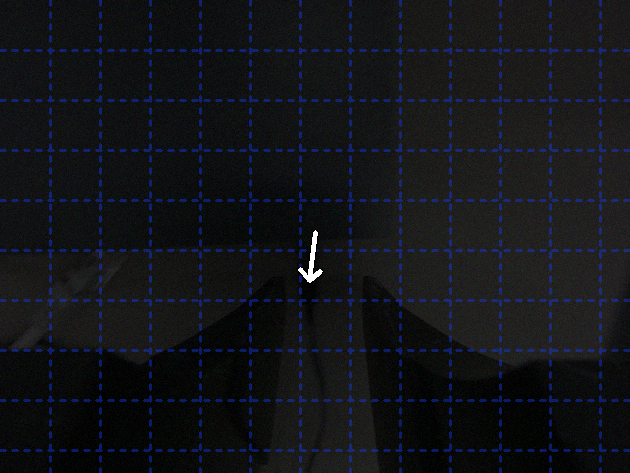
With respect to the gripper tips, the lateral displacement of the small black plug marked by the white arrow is 0.5 cm to the left.
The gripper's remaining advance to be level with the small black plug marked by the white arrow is 0.5 cm.
